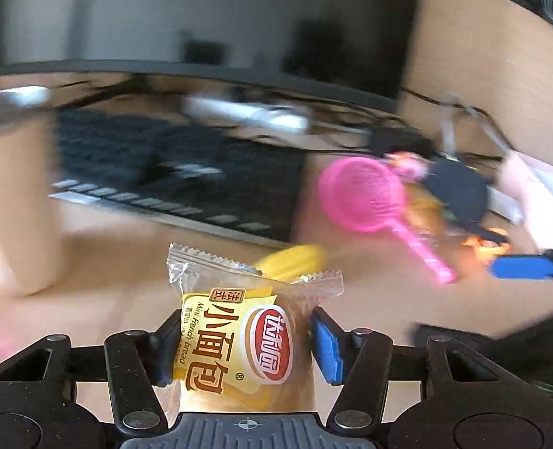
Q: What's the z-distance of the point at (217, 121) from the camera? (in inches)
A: 19.9
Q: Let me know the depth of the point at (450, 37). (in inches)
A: 17.8
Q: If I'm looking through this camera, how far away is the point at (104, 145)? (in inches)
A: 13.3
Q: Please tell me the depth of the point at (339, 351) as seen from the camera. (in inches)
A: 4.1
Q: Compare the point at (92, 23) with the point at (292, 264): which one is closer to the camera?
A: point at (292, 264)
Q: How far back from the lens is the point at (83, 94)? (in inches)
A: 18.4
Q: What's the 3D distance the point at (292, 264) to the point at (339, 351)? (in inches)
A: 7.0
